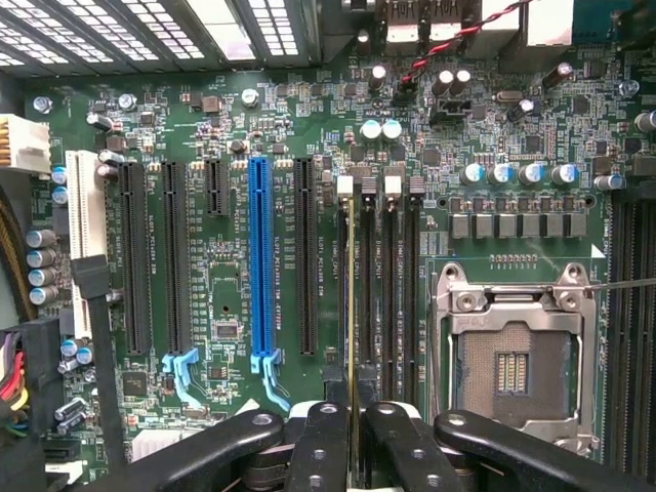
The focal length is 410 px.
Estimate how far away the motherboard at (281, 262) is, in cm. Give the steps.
True size ≈ 26.4 cm
Edges: (59, 271), (610, 249)
Size in pixels = √((610 - 59)² + (271 - 249)²) = 551 px
Depth = focal length · true size / size in pixels = 410 · 26.4 / 551 = 19.6 cm
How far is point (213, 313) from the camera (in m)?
0.196
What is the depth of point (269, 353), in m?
0.186
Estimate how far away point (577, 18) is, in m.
0.172
